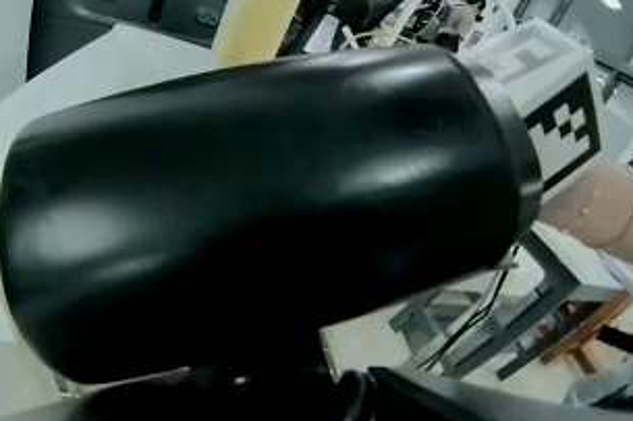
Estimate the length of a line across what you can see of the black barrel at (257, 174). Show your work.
Physical size ≈ 6.4 cm
Opposite edges: (231, 66), (297, 332)
Size in pixels = √((297 − 231)² + (332 − 66)²) = 274 px
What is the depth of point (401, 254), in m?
0.067
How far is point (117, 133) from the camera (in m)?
0.060
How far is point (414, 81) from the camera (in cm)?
6.7
